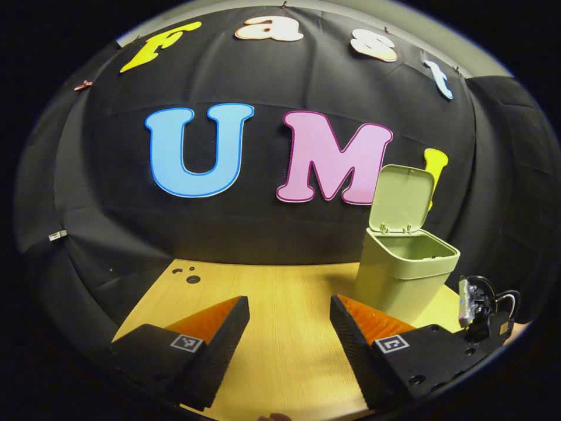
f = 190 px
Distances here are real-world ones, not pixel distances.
How much is the distance from point (332,254) to point (207,179)? Answer in a sentence.
The direct distance between point (332,254) and point (207,179) works out to 51.6 cm.

What is the direct line distance between point (311,148) and point (399,262)? Answer in a sentence.
The distance from point (311,148) to point (399,262) is 38.1 cm.

Camera-to-point (399,262) range? Answer in a sentence.
The distance between the lens and point (399,262) is 26.8 cm.

How much farther off is point (332,254) than point (207,179)? Answer in a sentence.
Seen from the camera, point (332,254) lies further off than point (207,179) by about 17.9 cm.

I'd like the distance from the camera to point (311,148). Answer in a sentence.
Point (311,148) sits 47.8 cm from the camera.

Can you tell if point (263,218) is more than 80 cm away from the camera?
no

Estimate the camera's range to point (253,195). Answer in a sentence.
The distance between the lens and point (253,195) is 52.5 cm.

